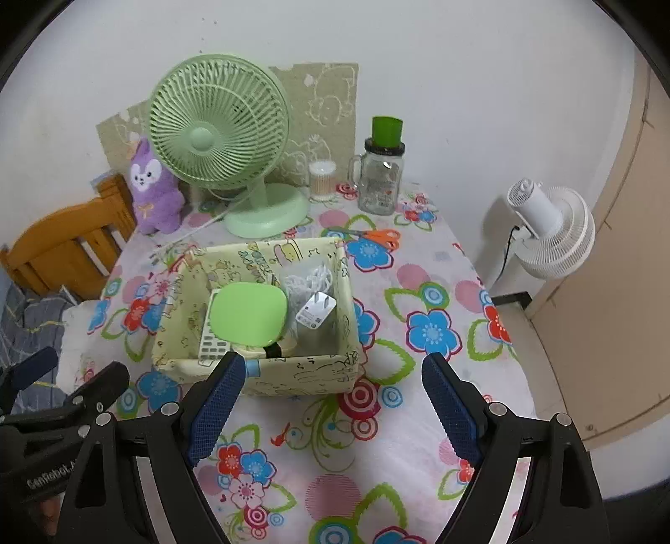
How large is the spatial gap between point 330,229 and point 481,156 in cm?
47.2

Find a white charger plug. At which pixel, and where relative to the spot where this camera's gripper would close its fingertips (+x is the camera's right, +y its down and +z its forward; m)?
(314, 314), offset (-0.021, -0.007, 0.143)

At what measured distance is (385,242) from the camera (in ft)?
1.432

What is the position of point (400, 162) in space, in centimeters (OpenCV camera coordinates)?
(11.7, -21.7, 40.3)

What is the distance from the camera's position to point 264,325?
267mm

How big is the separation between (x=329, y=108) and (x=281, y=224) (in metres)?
0.265

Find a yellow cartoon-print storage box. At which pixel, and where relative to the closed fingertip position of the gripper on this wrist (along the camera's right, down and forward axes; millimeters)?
(301, 376), offset (-28, 41, 84)

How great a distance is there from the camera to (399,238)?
444 mm

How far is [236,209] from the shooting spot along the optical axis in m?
0.472

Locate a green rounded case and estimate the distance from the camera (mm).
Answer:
(249, 311), 275 mm

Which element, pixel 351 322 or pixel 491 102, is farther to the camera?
pixel 491 102

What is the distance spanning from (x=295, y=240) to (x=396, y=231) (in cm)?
23.3

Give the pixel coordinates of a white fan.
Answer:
(553, 231)

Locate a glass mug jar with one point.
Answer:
(380, 178)

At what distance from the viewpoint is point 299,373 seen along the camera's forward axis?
0.682 ft

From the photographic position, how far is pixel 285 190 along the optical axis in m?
0.507

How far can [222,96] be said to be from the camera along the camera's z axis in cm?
21.6

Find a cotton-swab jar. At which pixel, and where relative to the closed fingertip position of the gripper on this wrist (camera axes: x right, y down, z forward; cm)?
[323,180], offset (-2.1, -24.6, 34.8)

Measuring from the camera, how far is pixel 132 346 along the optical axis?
0.304m

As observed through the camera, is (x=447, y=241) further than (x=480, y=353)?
Yes

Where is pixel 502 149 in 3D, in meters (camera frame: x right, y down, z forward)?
(0.461, -0.375, 0.516)

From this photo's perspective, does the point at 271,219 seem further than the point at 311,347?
Yes

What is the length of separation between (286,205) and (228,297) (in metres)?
0.256
